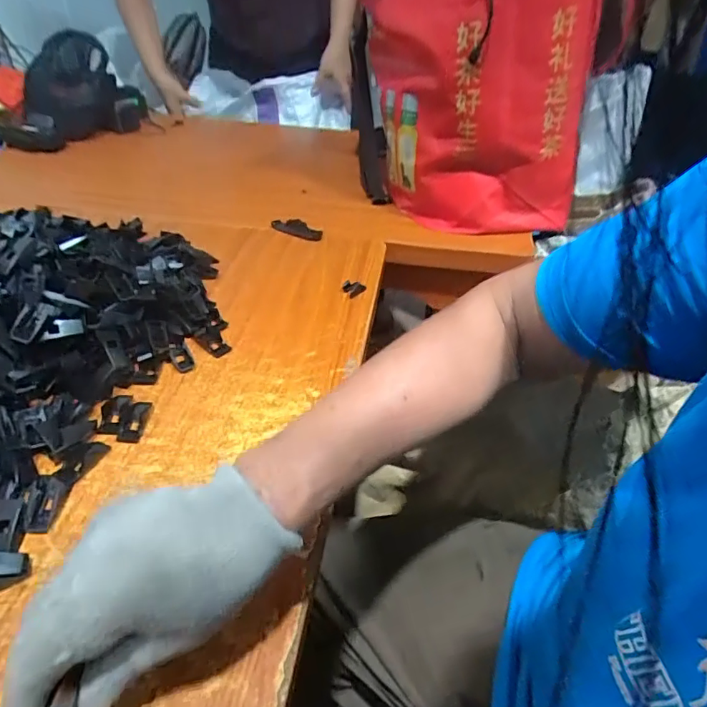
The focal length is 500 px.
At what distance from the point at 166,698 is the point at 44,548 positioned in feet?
0.438

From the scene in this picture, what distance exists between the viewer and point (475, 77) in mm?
615

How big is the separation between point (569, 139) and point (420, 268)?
25.8 centimetres

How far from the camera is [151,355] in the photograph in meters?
0.451

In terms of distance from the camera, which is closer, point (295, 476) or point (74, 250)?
point (295, 476)

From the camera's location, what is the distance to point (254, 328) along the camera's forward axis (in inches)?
20.60

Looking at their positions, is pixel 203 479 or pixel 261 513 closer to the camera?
pixel 261 513

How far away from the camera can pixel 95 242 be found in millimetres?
524

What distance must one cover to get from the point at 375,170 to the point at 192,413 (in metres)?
0.692

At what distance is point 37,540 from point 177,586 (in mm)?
176

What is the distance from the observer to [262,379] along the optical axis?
1.522ft

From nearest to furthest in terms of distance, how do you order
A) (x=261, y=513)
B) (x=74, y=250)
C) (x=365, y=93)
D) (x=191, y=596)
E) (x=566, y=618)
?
1. (x=191, y=596)
2. (x=261, y=513)
3. (x=566, y=618)
4. (x=74, y=250)
5. (x=365, y=93)

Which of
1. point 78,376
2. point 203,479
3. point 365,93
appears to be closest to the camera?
point 203,479

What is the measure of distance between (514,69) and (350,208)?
28.8cm

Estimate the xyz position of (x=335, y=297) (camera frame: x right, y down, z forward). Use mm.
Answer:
(-21, -65, 582)

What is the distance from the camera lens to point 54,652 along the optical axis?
0.686 feet

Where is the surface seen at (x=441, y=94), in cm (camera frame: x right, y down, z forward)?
(11.3, -33.2, 64.7)

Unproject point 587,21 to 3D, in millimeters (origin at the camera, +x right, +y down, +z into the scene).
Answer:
(274, -388, 589)

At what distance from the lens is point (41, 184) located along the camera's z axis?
0.952m

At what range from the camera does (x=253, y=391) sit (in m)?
0.452

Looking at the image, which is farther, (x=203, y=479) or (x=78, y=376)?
(x=78, y=376)

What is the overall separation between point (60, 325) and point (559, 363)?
392 mm

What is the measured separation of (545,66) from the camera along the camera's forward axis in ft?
2.045
